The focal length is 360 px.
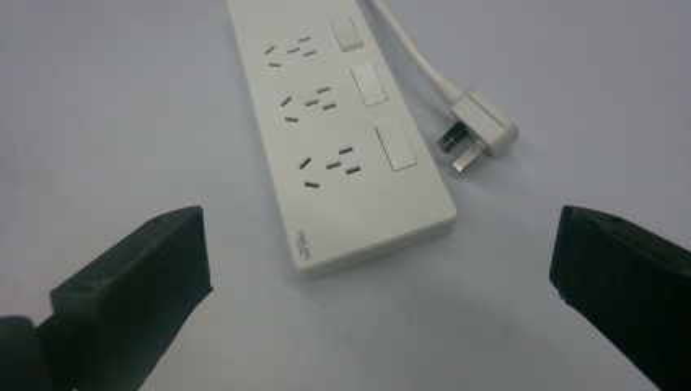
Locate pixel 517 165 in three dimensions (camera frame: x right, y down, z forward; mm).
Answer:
(101, -17, 207)

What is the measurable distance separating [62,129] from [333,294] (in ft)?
0.753

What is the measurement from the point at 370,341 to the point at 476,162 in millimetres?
119

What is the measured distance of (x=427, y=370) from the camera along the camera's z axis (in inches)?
6.75

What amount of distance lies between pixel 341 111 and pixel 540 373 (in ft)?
0.550

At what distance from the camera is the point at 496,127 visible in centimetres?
18.1

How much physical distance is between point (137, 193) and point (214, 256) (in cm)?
7.1

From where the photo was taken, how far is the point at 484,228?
7.68 inches

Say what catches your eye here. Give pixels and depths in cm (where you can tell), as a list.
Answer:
- power strip (343,139): 19.8 cm
- cord (413,44)

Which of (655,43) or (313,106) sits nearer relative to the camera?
(313,106)

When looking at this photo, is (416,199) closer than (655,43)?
Yes

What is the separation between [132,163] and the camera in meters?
0.235

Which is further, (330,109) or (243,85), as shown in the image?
(243,85)

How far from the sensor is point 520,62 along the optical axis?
0.235 meters

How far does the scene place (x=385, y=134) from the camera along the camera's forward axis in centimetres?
19.5

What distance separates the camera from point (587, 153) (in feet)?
0.675

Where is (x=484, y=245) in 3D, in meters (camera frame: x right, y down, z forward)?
(0.076, 0.027, 0.192)

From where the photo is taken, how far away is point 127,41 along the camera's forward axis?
0.280m
